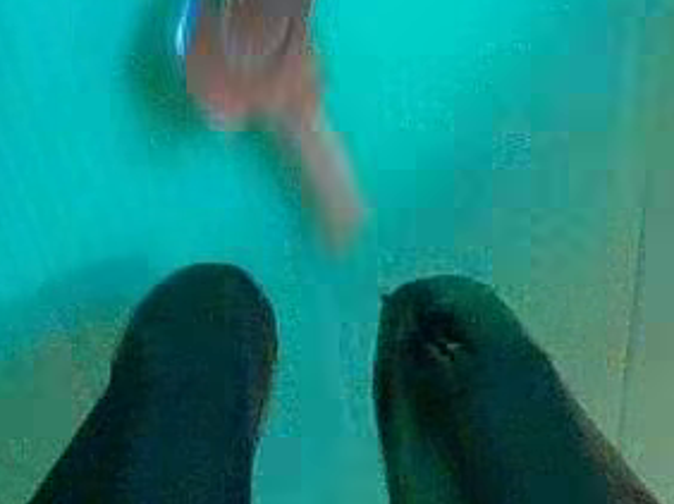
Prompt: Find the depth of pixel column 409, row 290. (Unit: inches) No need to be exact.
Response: Around 4 inches.

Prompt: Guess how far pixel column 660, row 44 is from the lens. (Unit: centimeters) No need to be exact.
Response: I'd estimate 17 centimeters.

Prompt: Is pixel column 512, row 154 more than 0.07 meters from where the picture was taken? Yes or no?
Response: Yes.

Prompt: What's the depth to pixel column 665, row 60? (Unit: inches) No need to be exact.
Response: I'd say 7 inches.

